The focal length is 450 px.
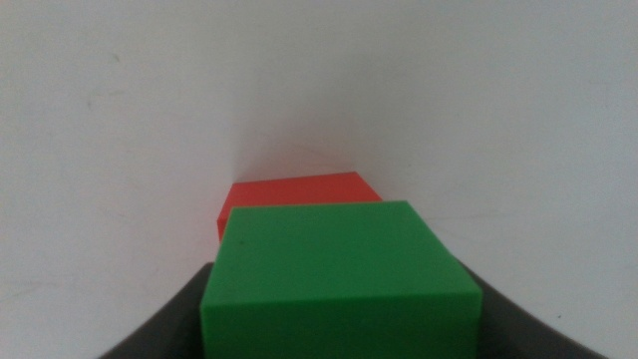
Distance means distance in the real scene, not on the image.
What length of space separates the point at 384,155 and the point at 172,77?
0.087 meters

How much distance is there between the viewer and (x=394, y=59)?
0.175 metres

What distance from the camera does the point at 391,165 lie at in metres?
0.183

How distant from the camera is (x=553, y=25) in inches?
7.03

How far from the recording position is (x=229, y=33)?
0.168 meters

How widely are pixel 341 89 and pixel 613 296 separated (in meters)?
0.153

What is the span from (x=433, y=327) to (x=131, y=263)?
136 millimetres

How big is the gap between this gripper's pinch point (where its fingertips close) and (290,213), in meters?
0.027

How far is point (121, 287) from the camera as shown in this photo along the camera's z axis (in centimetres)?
18.3

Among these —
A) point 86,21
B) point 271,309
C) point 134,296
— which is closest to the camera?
point 271,309

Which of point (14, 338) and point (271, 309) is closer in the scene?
point (271, 309)

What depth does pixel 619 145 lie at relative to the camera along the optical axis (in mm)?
190

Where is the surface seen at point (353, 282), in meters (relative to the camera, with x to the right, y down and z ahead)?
(0.006, 0.020, 0.091)

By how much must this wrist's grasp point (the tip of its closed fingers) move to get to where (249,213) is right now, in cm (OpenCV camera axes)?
(-2.5, -1.9, 1.3)

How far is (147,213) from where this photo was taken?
0.179 meters

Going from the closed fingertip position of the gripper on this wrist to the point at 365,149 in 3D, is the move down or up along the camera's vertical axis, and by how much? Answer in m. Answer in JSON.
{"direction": "up", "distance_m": 0.042}

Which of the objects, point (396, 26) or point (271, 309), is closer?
point (271, 309)

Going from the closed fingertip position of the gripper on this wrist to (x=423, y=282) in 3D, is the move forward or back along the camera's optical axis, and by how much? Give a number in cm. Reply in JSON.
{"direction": "back", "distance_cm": 2.7}

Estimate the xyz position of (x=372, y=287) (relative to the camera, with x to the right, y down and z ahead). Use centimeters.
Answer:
(1.0, 2.1, 8.9)

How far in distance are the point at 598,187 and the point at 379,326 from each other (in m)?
0.152

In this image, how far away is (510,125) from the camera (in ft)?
0.604

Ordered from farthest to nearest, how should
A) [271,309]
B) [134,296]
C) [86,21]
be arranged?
[134,296], [86,21], [271,309]

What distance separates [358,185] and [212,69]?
0.071 metres

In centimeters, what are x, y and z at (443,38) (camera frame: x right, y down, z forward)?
(4.6, -5.6, 17.6)

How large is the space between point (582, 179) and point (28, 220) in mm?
224

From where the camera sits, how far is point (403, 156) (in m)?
0.183
